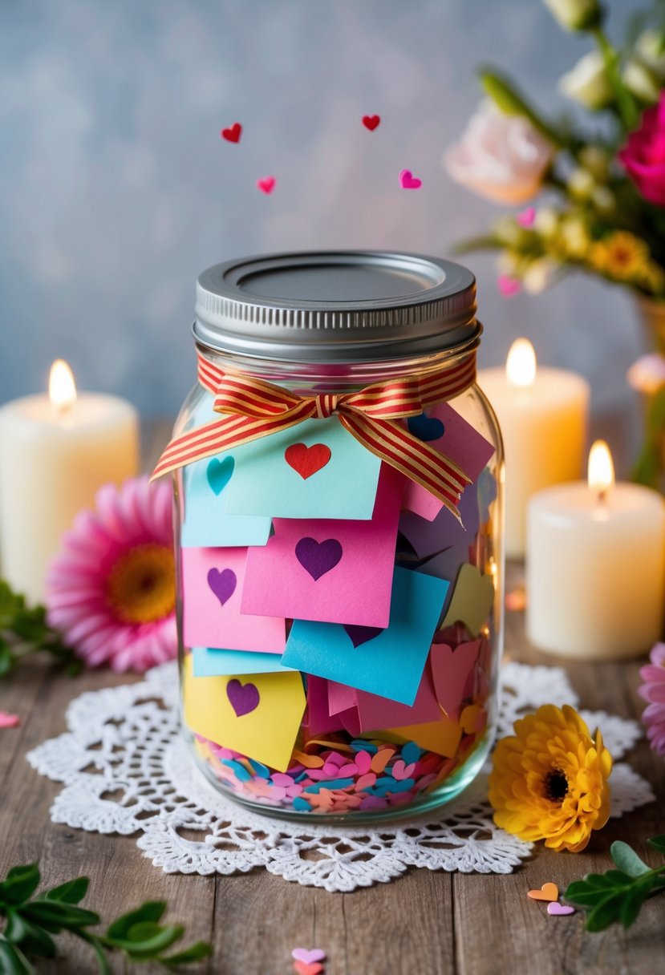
Question: width check, the glass mason jar vs 5.3 in: is it wider
Answer yes or no.
Answer: No

Question: How long is the glass mason jar? (in inches)
Answer: Approximately 6.7 in.

Question: Which item takes up more length in the real world, the white lace doily or the white pillar candle located at 595,565?
Answer: my pick is the white lace doily

